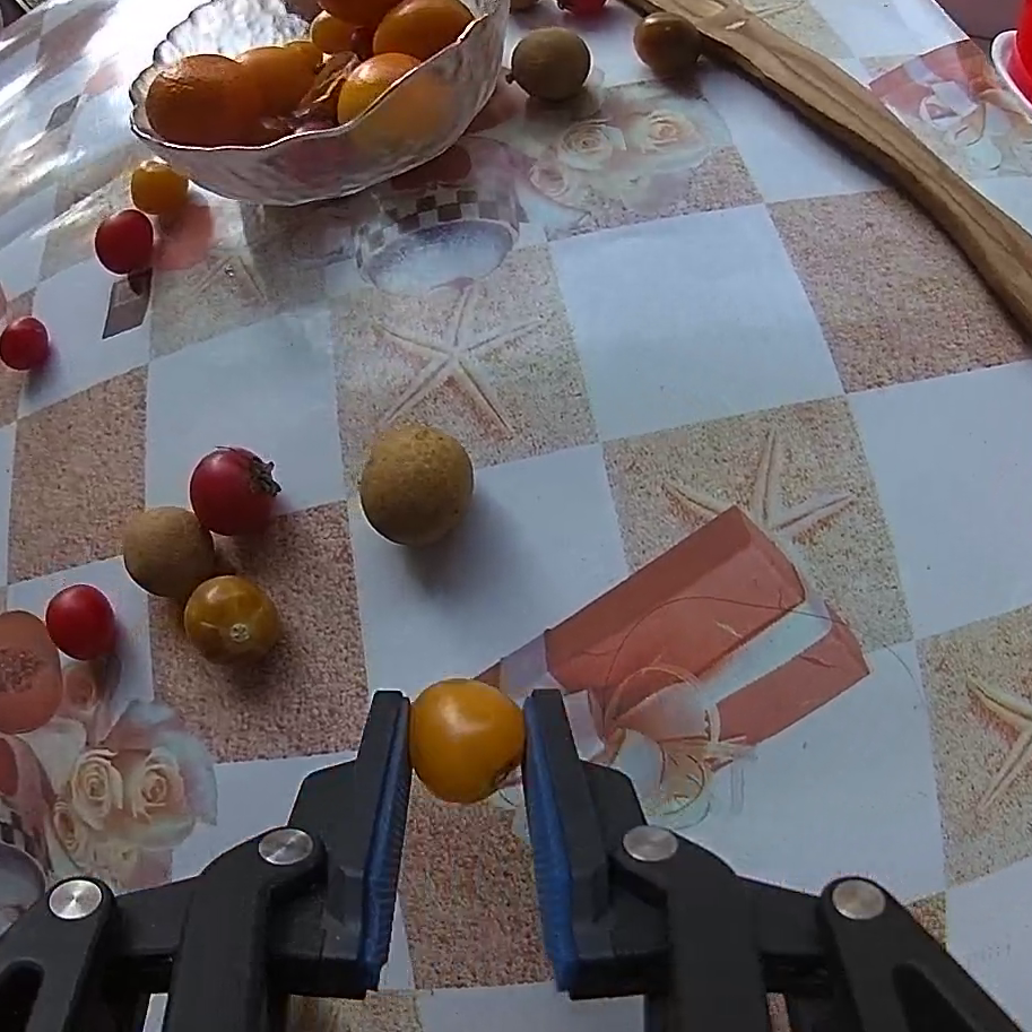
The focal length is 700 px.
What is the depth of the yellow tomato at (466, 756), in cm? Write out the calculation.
Physical span ≈ 2.1 cm
Edges: (466, 678), (466, 804)
Span in pixels = 804 - 678 = 126 px
Distance = focal length × physical span / span in pixels = 700 × 2.1 / 126 = 11.7 cm
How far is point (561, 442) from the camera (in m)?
0.17
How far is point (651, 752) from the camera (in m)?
0.15
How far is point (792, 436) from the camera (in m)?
0.16
